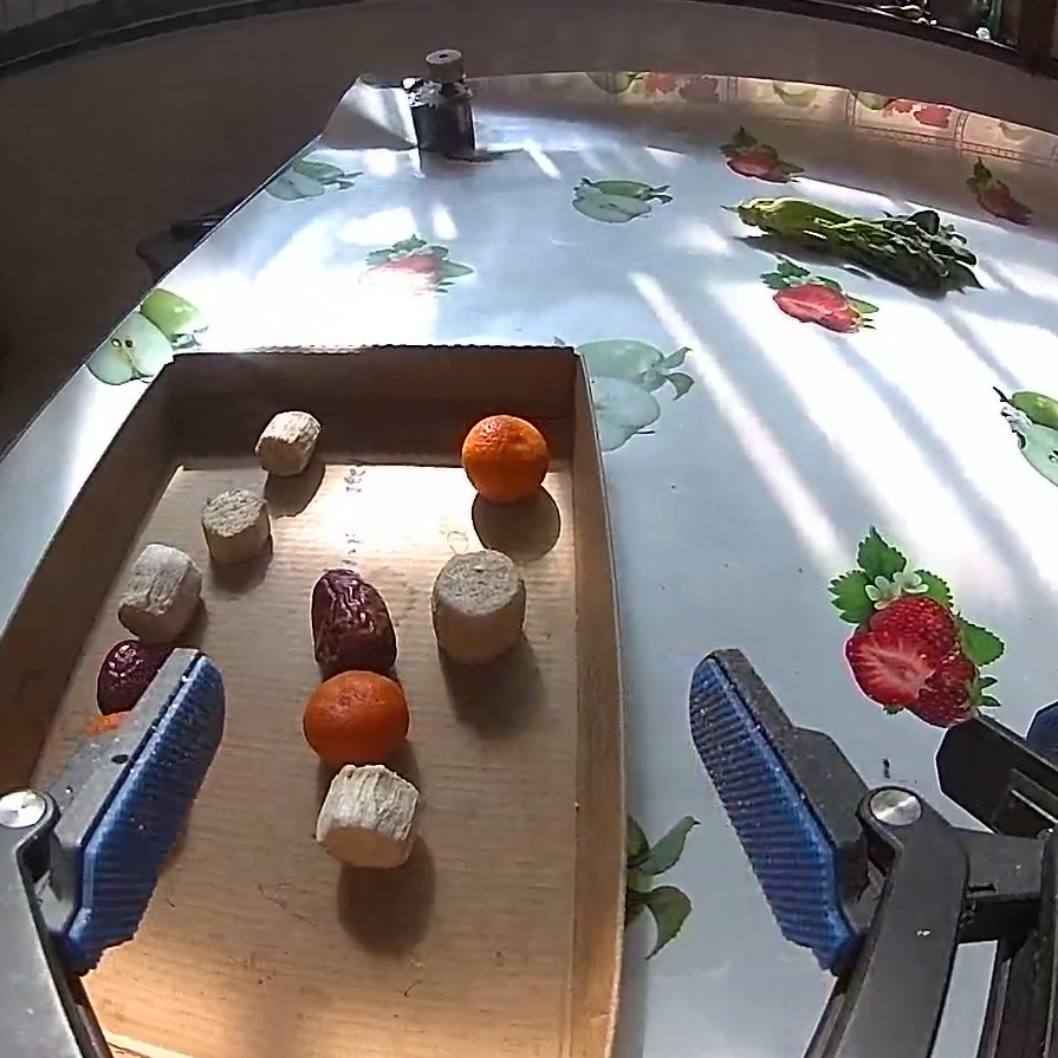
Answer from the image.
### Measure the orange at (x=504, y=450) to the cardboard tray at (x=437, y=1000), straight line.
approximately 199 mm

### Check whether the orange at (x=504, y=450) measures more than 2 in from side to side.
no

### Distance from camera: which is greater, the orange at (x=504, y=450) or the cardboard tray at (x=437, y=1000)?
the orange

